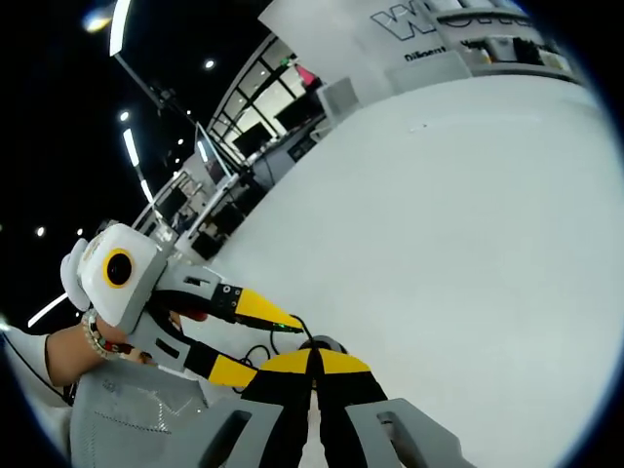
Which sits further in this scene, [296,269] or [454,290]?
[296,269]

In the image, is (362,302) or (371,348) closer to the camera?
(371,348)

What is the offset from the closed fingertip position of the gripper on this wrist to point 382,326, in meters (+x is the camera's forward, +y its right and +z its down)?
(0.018, 0.048, -0.002)

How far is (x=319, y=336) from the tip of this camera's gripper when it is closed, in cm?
2.8

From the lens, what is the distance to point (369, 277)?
0.18m

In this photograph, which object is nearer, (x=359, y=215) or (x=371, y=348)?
(x=371, y=348)

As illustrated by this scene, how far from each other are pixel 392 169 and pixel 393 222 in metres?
0.13

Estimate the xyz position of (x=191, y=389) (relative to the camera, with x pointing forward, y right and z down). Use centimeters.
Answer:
(21.6, -18.8, 21.7)

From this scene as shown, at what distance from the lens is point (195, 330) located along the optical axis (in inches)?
13.00

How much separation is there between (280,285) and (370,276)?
0.12 meters

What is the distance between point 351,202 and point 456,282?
0.646 ft

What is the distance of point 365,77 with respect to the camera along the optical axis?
1354 millimetres

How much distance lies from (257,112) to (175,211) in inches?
93.06

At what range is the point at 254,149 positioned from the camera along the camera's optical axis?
238.4 centimetres

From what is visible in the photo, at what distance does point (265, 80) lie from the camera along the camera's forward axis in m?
2.57

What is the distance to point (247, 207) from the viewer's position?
2.54 meters

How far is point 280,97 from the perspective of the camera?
278.8 centimetres

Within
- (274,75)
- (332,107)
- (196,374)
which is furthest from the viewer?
(274,75)

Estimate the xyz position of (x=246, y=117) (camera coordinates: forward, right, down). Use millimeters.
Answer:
(3399, -1391, -2631)

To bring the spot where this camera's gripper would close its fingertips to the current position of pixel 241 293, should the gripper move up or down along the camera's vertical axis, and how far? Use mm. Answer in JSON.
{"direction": "up", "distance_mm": 29}

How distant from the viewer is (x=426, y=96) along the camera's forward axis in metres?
0.49

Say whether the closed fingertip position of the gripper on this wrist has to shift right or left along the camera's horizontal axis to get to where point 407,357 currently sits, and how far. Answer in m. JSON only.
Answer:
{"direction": "right", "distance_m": 0.058}

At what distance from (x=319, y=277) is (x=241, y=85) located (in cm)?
420.2

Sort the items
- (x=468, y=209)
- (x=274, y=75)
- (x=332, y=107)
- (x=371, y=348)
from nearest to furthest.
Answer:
1. (x=371, y=348)
2. (x=468, y=209)
3. (x=332, y=107)
4. (x=274, y=75)

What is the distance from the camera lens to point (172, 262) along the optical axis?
0.483 feet

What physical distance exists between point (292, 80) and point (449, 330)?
357.6cm

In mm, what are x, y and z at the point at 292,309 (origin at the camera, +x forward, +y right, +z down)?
(217, -24, 67)
